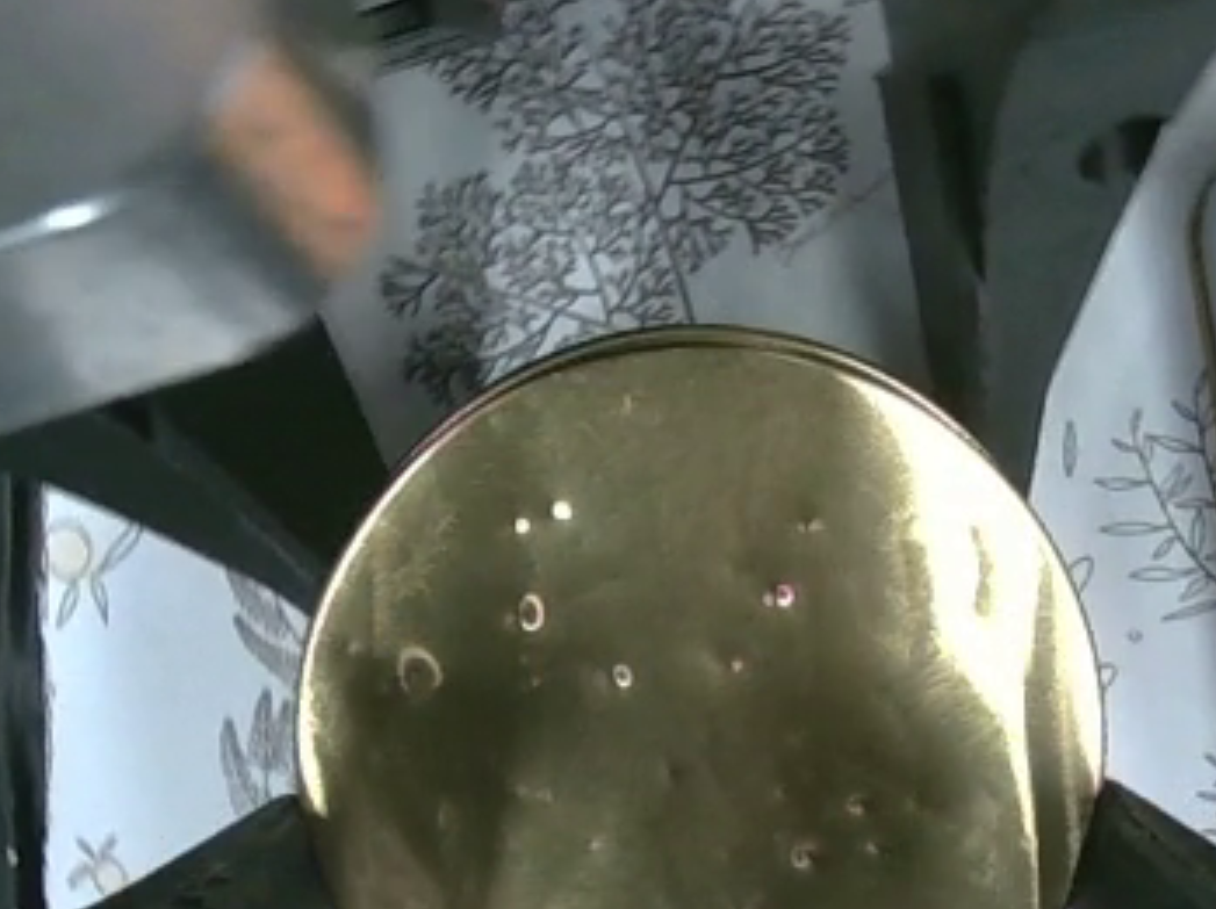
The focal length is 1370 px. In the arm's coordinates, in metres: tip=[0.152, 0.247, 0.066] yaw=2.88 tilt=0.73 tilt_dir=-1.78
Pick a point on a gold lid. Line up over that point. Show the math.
Gold lid: pixel (705, 708)
Going straight down, the gripper lands at: (706, 821)
Offset right in the picture ≈ 0.001 m
Offset up in the picture ≈ 0.015 m
Picture right, in the arm's axes = (cos(yaw), sin(yaw)) = (cos(2.88), sin(2.88)) = (-0.966, 0.259)
Picture up, in the arm's axes = (-sin(yaw), cos(yaw)) = (-0.259, -0.966)
Move = offset right · picture right + offset up · picture up = 0.001 · (-0.966, 0.259) + 0.015 · (-0.259, -0.966) = (-0.005, -0.014) m
Goal = tip + move = (0.152, 0.247) + (-0.005, -0.014) = (0.147, 0.233) m
Length of the move = √((-0.005)² + (-0.014)²) = 0.015 m
Lined up before moving (within 0.02 m)? 0.015 < 0.02, so yes
